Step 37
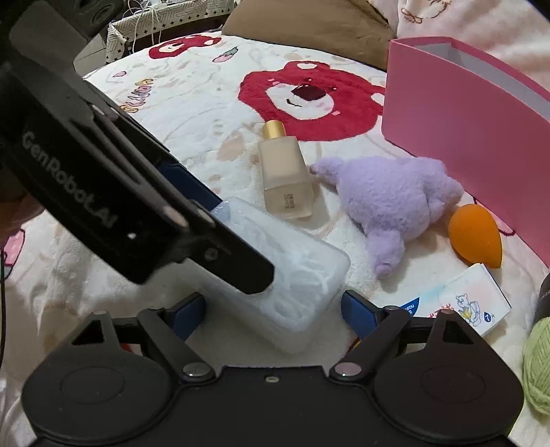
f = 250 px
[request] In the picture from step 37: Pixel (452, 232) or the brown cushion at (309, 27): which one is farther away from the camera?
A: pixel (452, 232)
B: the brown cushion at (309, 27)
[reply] B
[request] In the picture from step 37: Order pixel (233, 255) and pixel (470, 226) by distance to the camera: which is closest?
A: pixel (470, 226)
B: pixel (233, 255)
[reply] B
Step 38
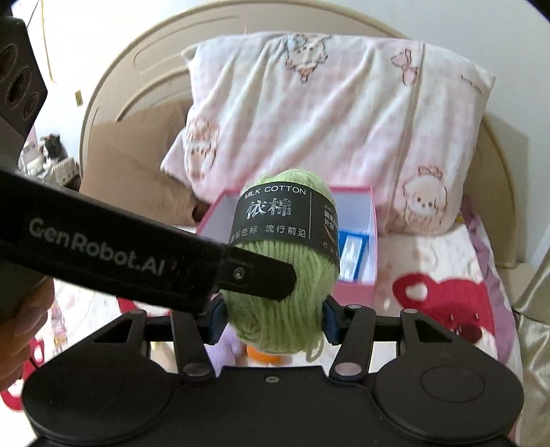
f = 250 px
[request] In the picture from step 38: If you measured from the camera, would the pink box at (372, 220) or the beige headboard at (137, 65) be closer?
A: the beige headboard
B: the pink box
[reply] B
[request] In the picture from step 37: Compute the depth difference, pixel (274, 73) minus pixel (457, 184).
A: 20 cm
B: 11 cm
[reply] A
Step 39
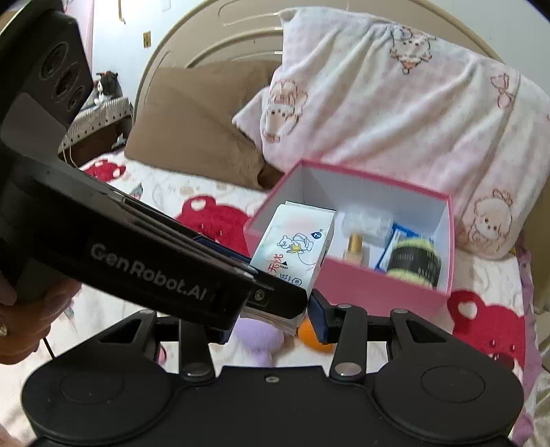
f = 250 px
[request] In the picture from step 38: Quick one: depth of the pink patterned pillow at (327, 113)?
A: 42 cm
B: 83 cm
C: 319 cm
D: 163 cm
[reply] A
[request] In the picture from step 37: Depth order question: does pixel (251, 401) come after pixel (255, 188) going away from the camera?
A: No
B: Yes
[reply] A
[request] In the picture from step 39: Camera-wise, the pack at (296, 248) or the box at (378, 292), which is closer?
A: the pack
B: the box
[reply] A
